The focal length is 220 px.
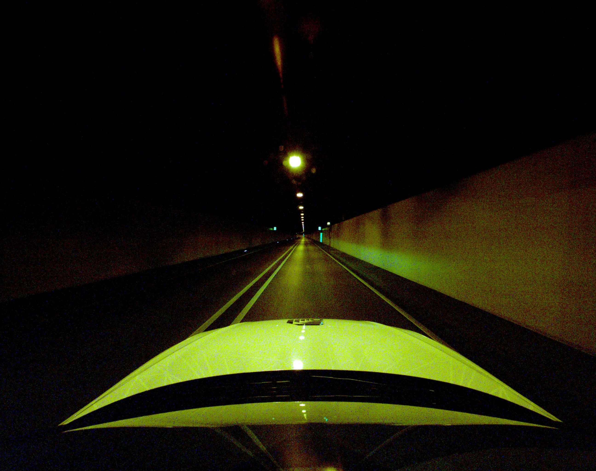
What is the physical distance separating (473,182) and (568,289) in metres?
2.40

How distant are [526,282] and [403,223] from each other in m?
4.39

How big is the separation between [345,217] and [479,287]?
1460 centimetres

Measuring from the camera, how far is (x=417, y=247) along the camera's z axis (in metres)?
6.60

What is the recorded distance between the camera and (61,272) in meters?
5.70

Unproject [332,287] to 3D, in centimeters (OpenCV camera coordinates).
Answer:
(88, 152, 652)

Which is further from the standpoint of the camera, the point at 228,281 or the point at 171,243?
the point at 171,243

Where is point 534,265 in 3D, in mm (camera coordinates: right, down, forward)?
(3375, 445, 3244)

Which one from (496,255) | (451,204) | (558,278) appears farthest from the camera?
(451,204)

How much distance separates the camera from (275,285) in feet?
22.9

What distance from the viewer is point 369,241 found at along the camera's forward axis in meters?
11.4

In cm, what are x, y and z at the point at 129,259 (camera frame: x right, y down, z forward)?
(-610, 87, 787)

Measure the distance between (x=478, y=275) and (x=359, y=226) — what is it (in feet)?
31.0

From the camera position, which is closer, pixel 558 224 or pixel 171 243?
pixel 558 224

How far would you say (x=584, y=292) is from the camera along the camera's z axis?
2.67 m

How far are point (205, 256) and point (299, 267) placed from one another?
6738 millimetres

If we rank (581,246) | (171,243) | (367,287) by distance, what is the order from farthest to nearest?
(171,243), (367,287), (581,246)

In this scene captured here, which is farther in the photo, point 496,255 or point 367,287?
point 367,287

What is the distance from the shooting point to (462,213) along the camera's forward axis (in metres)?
4.77

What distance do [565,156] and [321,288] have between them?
518 centimetres

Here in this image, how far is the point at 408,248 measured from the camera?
7224 mm

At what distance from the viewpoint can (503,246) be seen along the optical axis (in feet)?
12.3

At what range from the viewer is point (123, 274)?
301 inches
